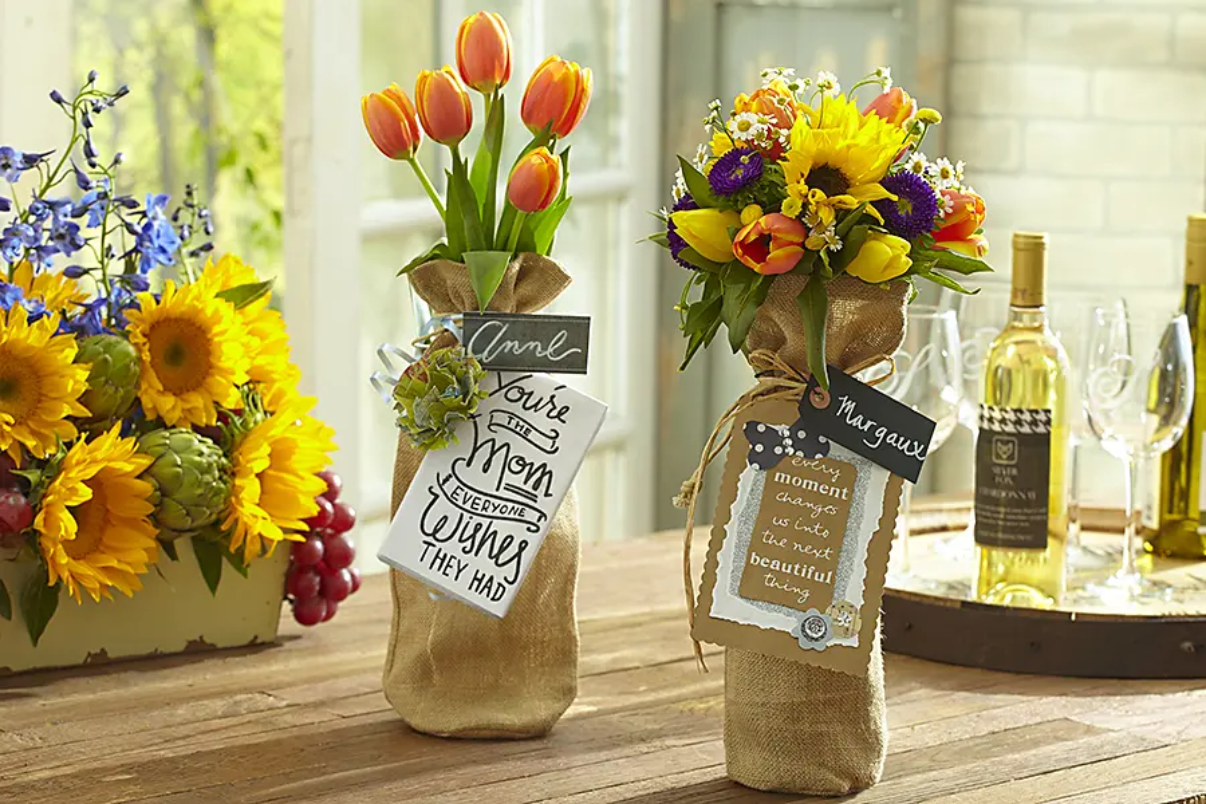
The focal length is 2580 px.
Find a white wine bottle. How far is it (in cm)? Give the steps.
Location: (1024, 446)
Edges: (1019, 605), (1029, 235)
Size in pixels = √((1029 − 1019)² + (605 − 235)²) = 370 px
Physical size ≈ 28.8 cm
Depth = focal length × physical size ÷ size in pixels = 2580 × 28.8 ÷ 370 = 200.8 cm
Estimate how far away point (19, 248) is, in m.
1.92
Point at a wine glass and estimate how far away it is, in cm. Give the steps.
Location: (1135, 414)
Edges: (1127, 599), (1138, 315)
Size in pixels = √((1138 − 1127)² + (599 − 315)²) = 284 px
Physical size ≈ 23.2 cm
Depth = focal length × physical size ÷ size in pixels = 2580 × 23.2 ÷ 284 = 210.8 cm
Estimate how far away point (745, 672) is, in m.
1.69
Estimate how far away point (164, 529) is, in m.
1.97
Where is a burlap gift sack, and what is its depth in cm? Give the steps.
Location: (793, 694)
Edges: (797, 791), (842, 276)
Size in pixels = √((842 − 797)² + (791 − 276)²) = 517 px
Physical size ≈ 33.7 cm
Depth = focal length × physical size ÷ size in pixels = 2580 × 33.7 ÷ 517 = 168.2 cm
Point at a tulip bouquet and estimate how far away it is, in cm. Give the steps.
Location: (815, 204)
Edges: (659, 244), (962, 164)
Size in pixels = √((962 − 659)² + (244 − 164)²) = 313 px
Physical size ≈ 20.1 cm
Depth = focal length × physical size ÷ size in pixels = 2580 × 20.1 ÷ 313 = 165.7 cm
